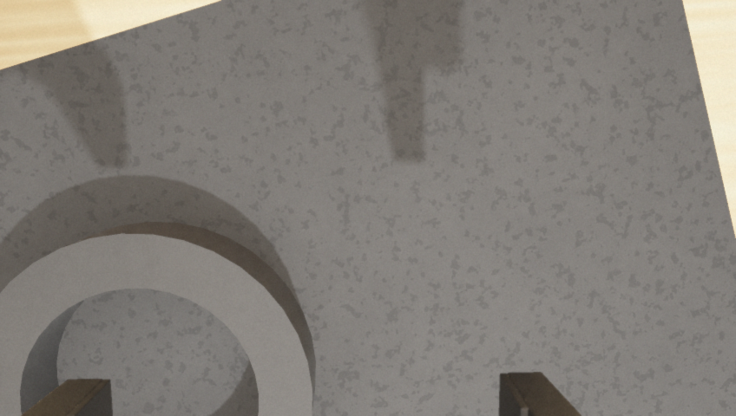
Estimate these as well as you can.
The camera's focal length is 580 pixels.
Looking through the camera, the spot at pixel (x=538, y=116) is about 20.4 centimetres away.
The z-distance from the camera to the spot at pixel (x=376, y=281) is 20.9 centimetres.
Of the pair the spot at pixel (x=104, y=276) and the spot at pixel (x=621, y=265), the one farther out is the spot at pixel (x=621, y=265).
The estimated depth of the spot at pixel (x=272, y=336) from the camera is 18.6 centimetres.
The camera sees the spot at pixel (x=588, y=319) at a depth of 21.5 centimetres.
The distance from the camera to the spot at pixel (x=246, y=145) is 20.1 centimetres.
